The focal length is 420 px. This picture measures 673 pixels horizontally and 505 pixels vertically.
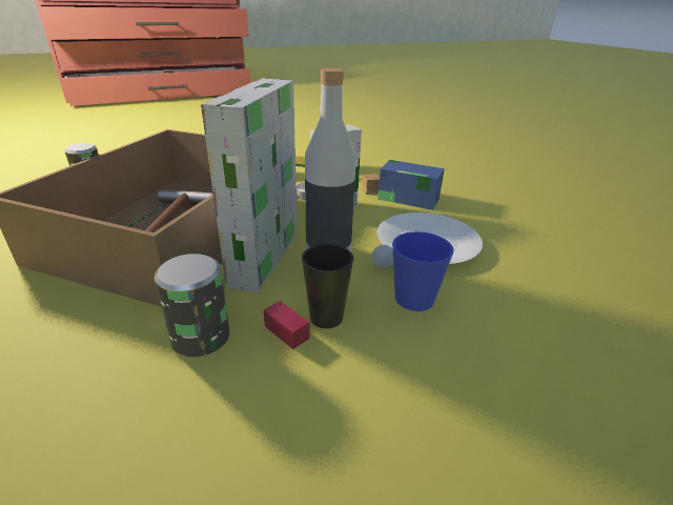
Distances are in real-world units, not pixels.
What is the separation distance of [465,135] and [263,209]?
100.0cm

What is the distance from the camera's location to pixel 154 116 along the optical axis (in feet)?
4.857

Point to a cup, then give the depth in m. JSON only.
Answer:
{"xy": [420, 275], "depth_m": 0.560}

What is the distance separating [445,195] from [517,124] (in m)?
0.764

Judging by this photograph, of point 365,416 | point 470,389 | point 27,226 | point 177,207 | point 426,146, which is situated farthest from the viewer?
point 426,146

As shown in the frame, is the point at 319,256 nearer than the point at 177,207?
Yes

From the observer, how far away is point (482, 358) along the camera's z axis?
0.530 meters

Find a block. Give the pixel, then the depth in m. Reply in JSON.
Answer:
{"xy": [286, 324], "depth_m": 0.531}

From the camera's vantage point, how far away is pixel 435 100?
72.03 inches

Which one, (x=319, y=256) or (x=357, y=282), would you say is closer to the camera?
(x=319, y=256)

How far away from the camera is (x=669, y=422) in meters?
0.456

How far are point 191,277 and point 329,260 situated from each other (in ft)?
0.602

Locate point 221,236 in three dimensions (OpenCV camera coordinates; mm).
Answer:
(-163, -23, 592)

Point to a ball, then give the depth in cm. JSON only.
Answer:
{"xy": [383, 257], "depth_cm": 67.1}

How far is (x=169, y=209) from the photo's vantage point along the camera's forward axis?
2.597 ft

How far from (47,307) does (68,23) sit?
125.9 cm

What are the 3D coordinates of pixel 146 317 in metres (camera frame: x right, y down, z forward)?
(-0.263, 0.090, 0.579)

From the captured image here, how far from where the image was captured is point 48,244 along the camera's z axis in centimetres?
61.7

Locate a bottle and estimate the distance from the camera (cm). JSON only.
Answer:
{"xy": [330, 170], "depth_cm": 59.1}

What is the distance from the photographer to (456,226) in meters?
0.804

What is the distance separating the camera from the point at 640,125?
1.550m
